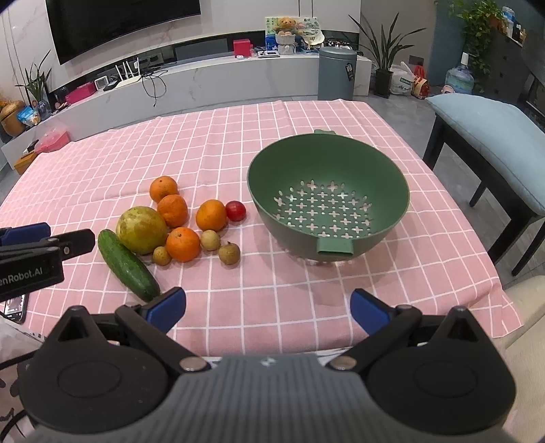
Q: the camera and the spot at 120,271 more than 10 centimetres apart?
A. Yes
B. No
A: A
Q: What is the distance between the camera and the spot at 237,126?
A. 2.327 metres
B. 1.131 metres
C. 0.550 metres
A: C
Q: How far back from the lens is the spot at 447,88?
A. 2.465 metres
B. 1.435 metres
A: B
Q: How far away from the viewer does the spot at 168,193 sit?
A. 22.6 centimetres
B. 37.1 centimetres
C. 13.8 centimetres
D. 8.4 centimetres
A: B
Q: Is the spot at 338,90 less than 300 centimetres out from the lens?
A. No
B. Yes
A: B
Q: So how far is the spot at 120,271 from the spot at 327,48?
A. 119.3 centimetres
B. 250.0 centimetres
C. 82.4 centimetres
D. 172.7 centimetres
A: D
